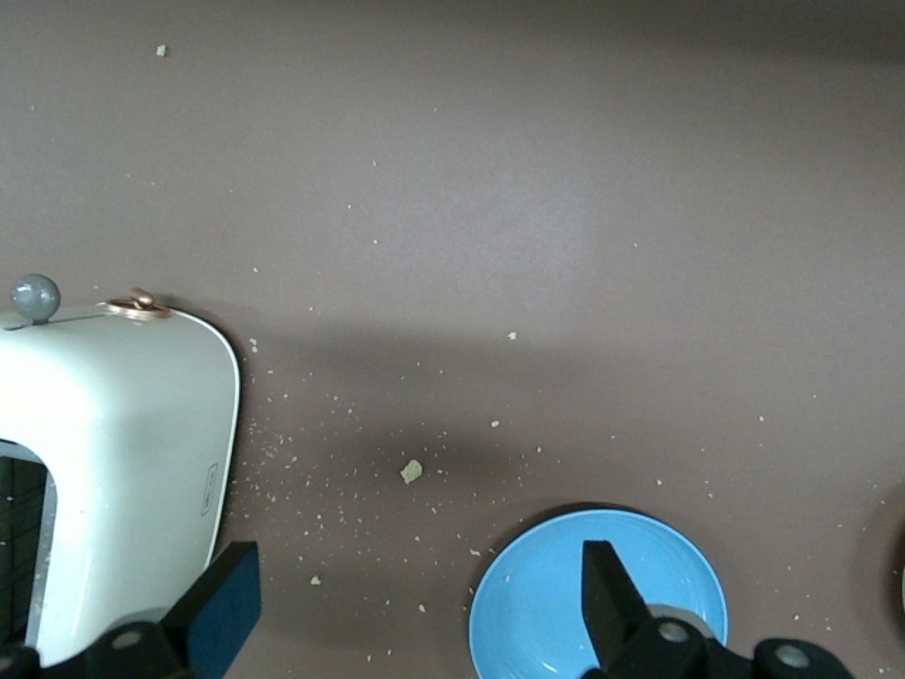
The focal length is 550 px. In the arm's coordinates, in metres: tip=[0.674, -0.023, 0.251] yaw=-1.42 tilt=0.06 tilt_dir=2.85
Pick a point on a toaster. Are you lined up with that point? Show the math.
Toaster: pixel (120, 388)
Spot straight below the gripper: (452, 377)
Error right in the picture ≈ -0.166 m
Error up in the picture ≈ 0.027 m, after correcting for the viewing angle (in raw pixels, the point is below the landing spot)
Picture right, in the arm's axes = (cos(yaw), sin(yaw)) = (cos(-1.42), sin(-1.42)) = (0.150, -0.989)
Picture up, in the arm's axes = (-sin(yaw), cos(yaw)) = (0.989, 0.150)
Move = error right · picture right + error up · picture up = -0.166 · (0.150, -0.989) + 0.027 · (0.989, 0.150) = (0.002, 0.168) m
Goal = tip + move = (0.674, -0.023) + (0.002, 0.168) = (0.676, 0.145) m
Length of the move = √(0.002² + 0.168²) = 0.168 m
Lined up (within 0.02 m)? 0.168 ≥ 0.02, so no
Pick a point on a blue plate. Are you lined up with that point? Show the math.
Blue plate: pixel (526, 625)
Spot straight below the gripper: (452, 377)
Error right in the picture ≈ 0.054 m
Error up in the picture ≈ -0.201 m
Picture right, in the arm's axes = (cos(yaw), sin(yaw)) = (cos(-1.42), sin(-1.42)) = (0.150, -0.989)
Picture up, in the arm's axes = (-sin(yaw), cos(yaw)) = (0.989, 0.150)
Move = error right · picture right + error up · picture up = 0.054 · (0.150, -0.989) + (-0.201) · (0.989, 0.150) = (-0.191, -0.084) m
Goal = tip + move = (0.674, -0.023) + (-0.191, -0.084) = (0.483, -0.107) m
Length of the move = √((-0.191)² + (-0.084)²) = 0.209 m
Lined up (within 0.02 m)? 0.209 ≥ 0.02, so no
